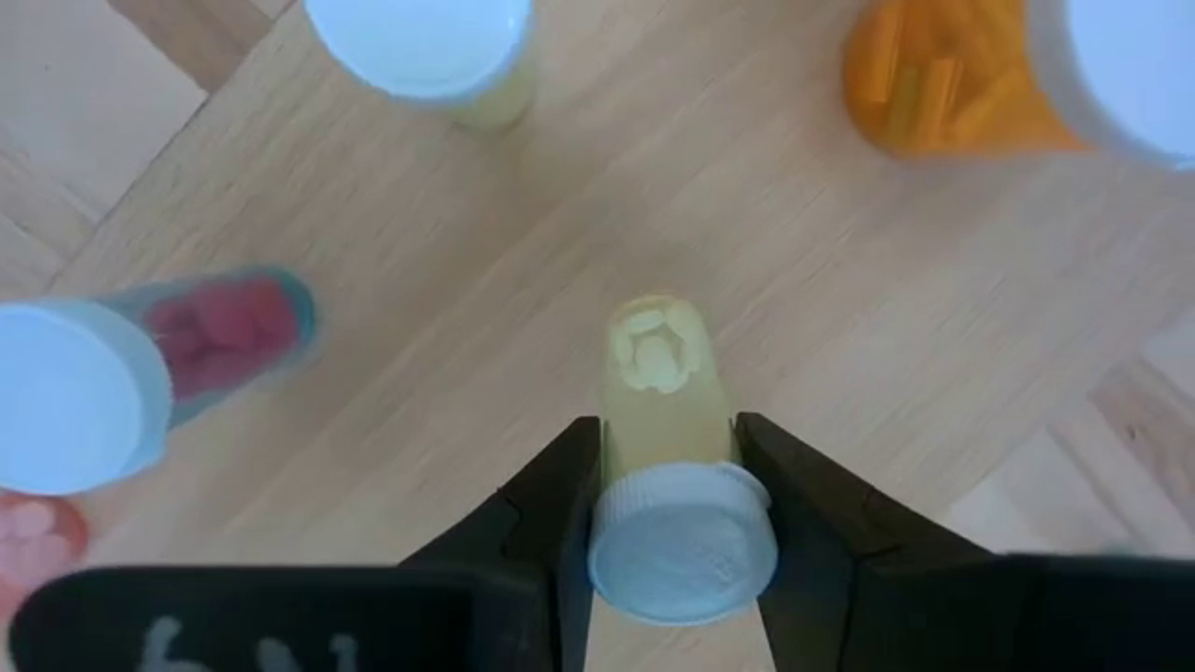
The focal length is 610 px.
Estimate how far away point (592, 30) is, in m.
0.134
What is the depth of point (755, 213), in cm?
14.5
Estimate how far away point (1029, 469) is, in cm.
21.0
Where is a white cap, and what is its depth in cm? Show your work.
Pixel: (682, 544)
Opposite edges: (590, 544), (775, 544)
Span in the image = 775 - 590 = 185 px
Physical span ~ 2.4 cm
Depth = focal length * physical span / span in the image = 610 * 2.4 / 185 = 7.9 cm
